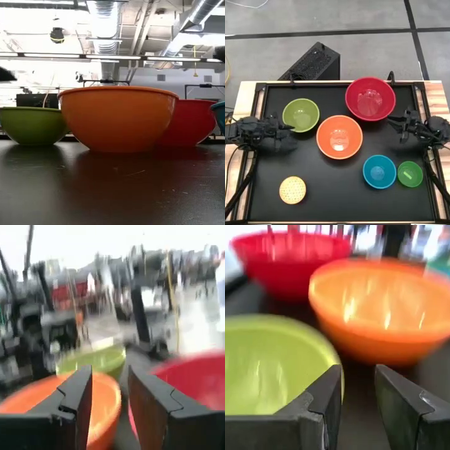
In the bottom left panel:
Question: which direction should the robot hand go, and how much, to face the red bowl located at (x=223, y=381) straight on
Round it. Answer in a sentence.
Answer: Adjust 18 centimetres to the right and 10 centimetres down.

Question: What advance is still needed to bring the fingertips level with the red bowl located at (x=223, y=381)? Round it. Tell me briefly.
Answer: Around 14 centimetres forward.

